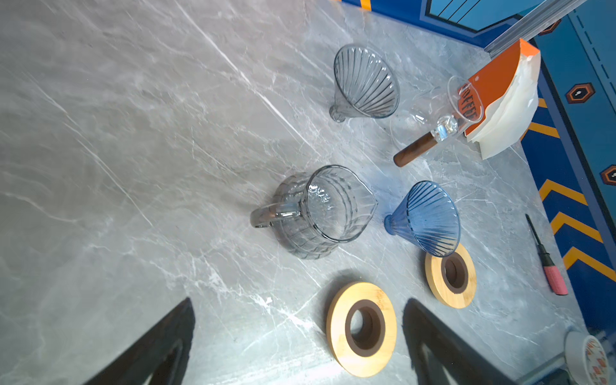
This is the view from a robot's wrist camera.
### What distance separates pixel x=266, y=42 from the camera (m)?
That's 0.359 meters.

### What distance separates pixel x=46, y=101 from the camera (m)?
That's 0.235 meters.

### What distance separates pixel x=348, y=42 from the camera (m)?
That's 0.433 meters.

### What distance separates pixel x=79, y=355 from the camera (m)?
That's 0.198 meters.

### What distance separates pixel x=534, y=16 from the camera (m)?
That's 0.577 meters.

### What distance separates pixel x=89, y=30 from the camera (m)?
That's 0.268 meters.

